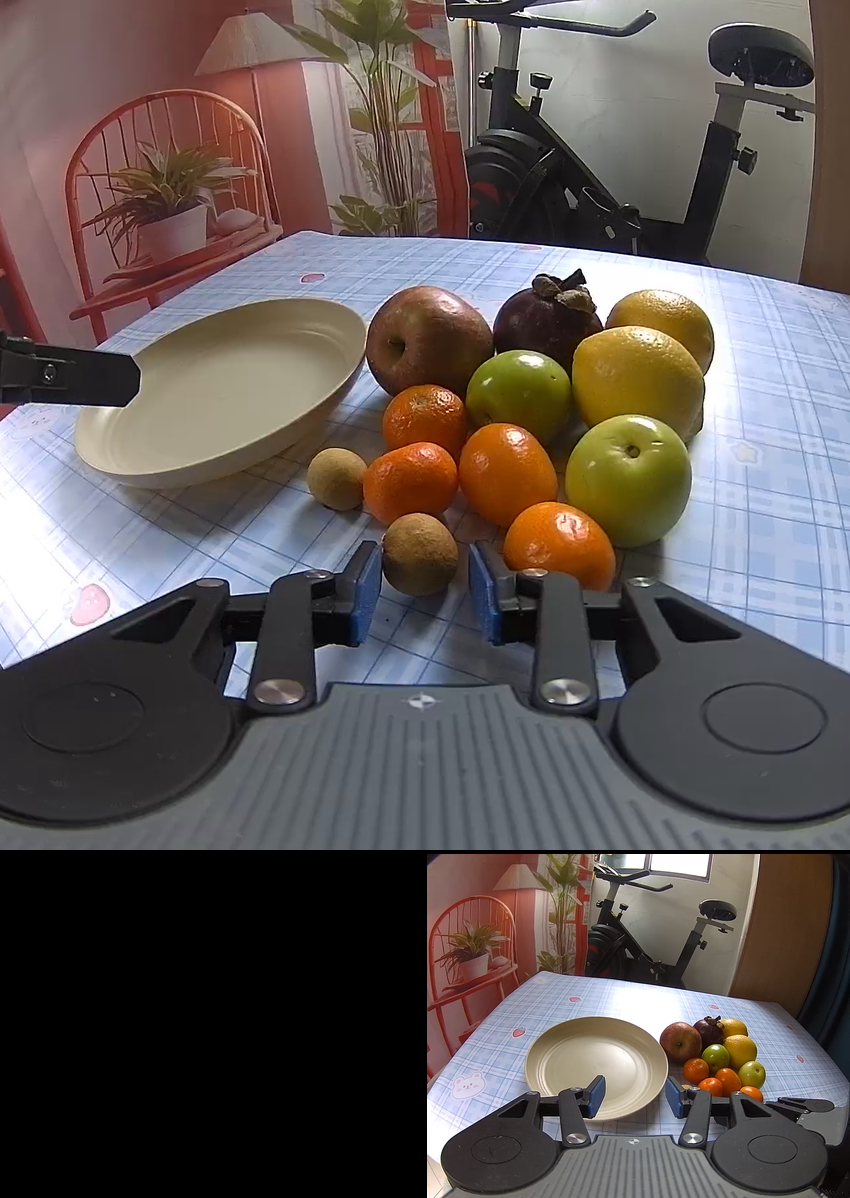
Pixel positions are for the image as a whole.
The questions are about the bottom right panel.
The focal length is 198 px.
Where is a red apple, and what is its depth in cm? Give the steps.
Location: (680, 1041)
Opposite edges: (671, 1024), (691, 1058)
Span in pixels = sqrt((691 - 671)^2 + (1058 - 1024)^2) = 39 px
Physical span ≈ 5.8 cm
Distance from the camera = focal length * physical span / span in pixels = 198 * 5.8 / 39 = 29.4 cm
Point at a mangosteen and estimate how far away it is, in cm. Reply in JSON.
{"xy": [708, 1030], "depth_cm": 31.0}
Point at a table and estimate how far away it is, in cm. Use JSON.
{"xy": [612, 1002], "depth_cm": 44.5}
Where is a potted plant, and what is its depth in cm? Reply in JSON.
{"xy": [472, 960], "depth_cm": 52.9}
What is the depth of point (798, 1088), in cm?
27.1
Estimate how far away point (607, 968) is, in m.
1.26
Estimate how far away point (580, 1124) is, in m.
0.07
